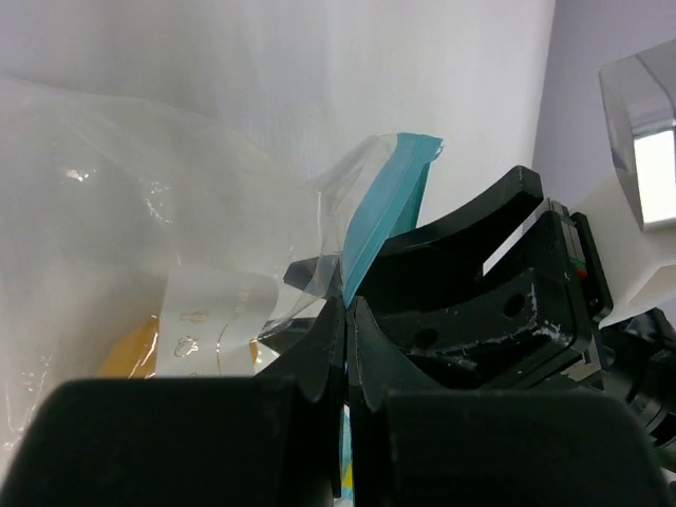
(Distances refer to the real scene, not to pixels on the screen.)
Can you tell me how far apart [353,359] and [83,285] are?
16.5 centimetres

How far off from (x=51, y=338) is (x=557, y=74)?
67.6cm

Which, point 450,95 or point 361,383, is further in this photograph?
point 450,95

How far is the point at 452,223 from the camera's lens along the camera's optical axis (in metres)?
0.18

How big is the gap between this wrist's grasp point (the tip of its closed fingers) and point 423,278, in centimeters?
5.6

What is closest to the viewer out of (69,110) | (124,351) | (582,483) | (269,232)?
(582,483)

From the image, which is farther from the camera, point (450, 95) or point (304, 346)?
point (450, 95)

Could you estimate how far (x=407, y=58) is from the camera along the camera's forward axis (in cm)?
33.5

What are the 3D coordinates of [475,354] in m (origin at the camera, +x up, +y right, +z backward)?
(-0.031, 0.041, -0.128)

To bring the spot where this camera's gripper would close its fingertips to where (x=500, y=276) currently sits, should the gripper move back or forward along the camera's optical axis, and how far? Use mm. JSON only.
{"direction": "forward", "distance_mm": 20}

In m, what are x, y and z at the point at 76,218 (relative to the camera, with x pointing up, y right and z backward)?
(0.016, -0.121, -0.186)

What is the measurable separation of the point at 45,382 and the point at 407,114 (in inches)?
12.21

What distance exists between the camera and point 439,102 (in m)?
0.39

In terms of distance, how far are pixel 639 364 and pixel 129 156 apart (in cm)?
23.6

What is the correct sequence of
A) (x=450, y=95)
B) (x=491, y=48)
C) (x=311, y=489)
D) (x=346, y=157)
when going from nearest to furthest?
(x=311, y=489) < (x=346, y=157) < (x=450, y=95) < (x=491, y=48)

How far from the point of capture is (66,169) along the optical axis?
178mm

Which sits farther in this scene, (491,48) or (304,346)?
(491,48)

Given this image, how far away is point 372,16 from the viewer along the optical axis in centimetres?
29.4

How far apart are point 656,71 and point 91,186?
0.22m

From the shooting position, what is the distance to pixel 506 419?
1.26 inches

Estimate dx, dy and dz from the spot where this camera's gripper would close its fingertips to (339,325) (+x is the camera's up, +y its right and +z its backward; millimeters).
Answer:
(0, -2, 36)

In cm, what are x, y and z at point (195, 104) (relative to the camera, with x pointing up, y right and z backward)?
(7.9, -7.7, -21.5)

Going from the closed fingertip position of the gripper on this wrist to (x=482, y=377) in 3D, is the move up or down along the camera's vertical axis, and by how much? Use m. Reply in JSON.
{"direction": "down", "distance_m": 0.021}

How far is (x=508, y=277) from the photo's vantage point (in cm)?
16.3

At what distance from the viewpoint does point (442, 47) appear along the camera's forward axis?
369 millimetres

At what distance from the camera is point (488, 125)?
47.4 cm

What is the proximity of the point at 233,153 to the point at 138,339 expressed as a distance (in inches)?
4.51
